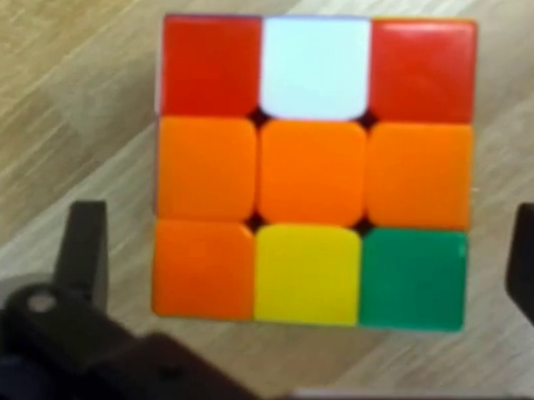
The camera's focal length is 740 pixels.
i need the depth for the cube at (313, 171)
~138 millimetres.

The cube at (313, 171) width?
~57 millimetres.

